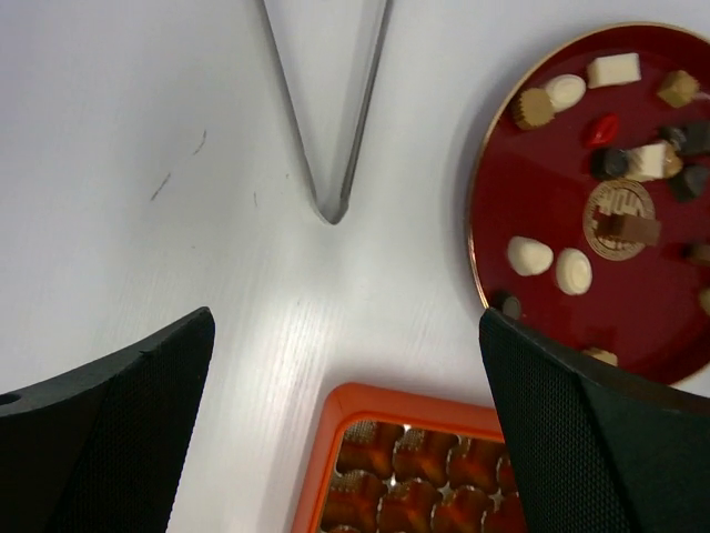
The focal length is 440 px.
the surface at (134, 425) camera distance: 0.095 meters
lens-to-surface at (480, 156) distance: 0.316 meters
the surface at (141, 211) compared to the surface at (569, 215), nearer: the surface at (141, 211)
